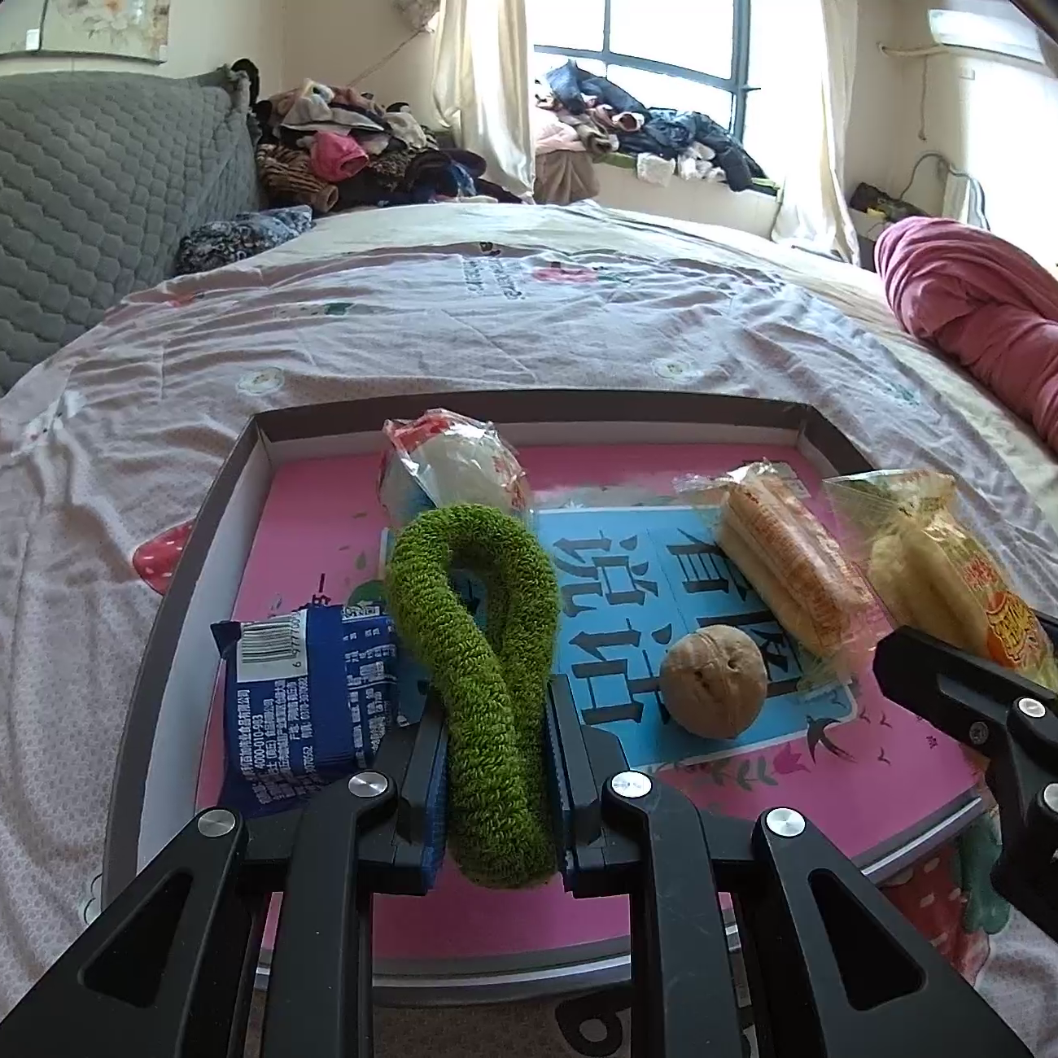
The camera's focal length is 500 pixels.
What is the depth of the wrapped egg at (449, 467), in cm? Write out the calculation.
Real span ~ 4.7 cm
Endpoints: (382, 474), (518, 460)
Apparent span = sqrt((518 - 382)**2 + (474 - 460)**2) = 137 px
Depth = focal length * real span / apparent span = 500 * 4.7 / 137 = 17.2 cm
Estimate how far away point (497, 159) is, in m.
1.62
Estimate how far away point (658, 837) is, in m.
0.07
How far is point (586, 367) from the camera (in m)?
0.30
